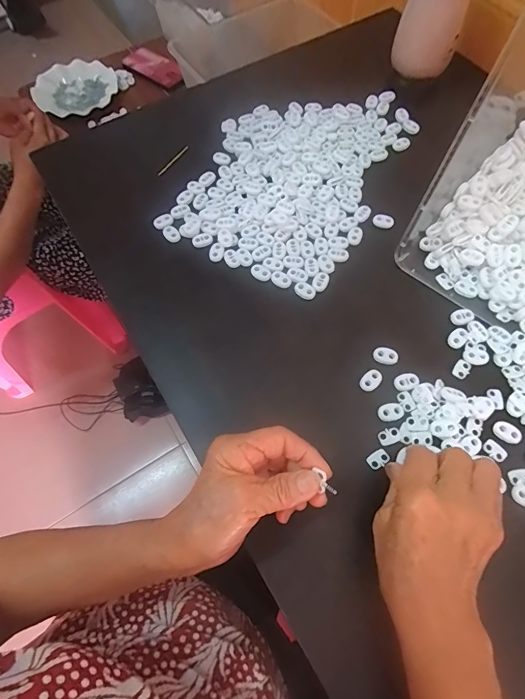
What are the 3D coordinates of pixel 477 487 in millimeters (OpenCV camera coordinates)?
(143, 92, 251)

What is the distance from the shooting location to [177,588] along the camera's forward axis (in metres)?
0.381

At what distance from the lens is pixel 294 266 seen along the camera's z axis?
39.8 centimetres

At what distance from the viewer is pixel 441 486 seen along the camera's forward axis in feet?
0.809

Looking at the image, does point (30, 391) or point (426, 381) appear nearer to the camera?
point (426, 381)

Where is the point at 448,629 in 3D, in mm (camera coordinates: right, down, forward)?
(107, 161, 217)

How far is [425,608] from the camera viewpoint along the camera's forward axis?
0.221 m

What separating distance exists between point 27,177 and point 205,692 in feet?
2.581

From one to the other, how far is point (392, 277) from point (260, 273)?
0.458ft

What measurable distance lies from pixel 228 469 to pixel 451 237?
0.316m

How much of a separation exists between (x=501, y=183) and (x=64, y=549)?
1.670 ft

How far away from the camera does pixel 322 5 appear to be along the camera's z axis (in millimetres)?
729

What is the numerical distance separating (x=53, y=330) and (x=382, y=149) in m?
1.175

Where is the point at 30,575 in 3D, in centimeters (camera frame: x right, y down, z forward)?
(-17.9, 17.5, 29.1)

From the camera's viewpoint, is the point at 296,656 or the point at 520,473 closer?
the point at 520,473

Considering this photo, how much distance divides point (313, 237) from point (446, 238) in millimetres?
136

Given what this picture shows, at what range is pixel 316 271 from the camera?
1.298 feet

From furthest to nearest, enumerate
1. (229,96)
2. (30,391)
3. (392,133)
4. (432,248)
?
(30,391) → (229,96) → (392,133) → (432,248)

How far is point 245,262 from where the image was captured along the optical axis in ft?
1.320

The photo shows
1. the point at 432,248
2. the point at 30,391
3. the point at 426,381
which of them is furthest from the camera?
the point at 30,391

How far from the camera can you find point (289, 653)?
48.4 centimetres

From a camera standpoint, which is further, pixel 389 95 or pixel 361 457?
pixel 389 95

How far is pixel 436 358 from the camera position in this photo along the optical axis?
14.03 inches
